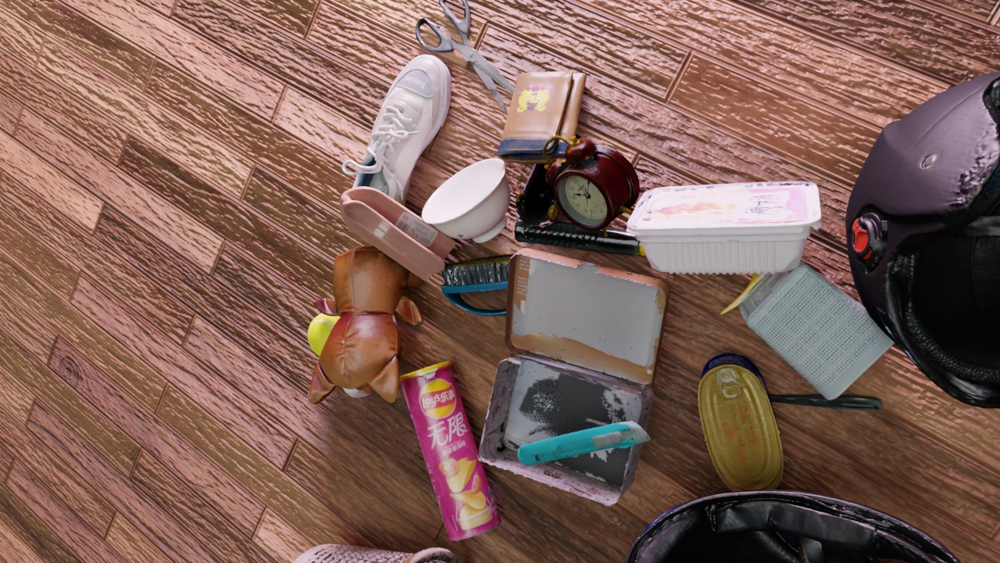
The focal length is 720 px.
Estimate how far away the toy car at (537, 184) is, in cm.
84.3
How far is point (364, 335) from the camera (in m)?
0.831
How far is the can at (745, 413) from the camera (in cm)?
75.8
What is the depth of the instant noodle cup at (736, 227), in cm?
71.0
